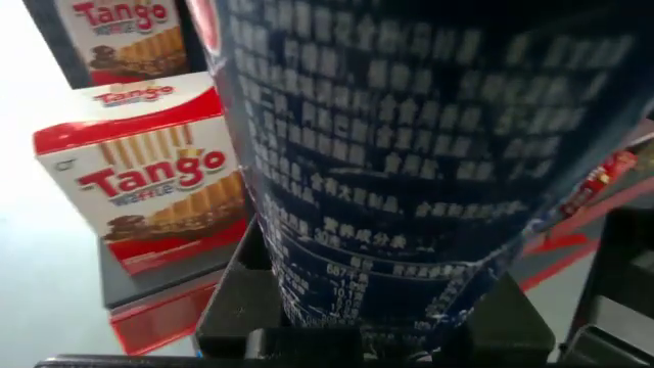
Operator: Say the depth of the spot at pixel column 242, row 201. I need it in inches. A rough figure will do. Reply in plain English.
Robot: Roughly 10 inches from the viewpoint.
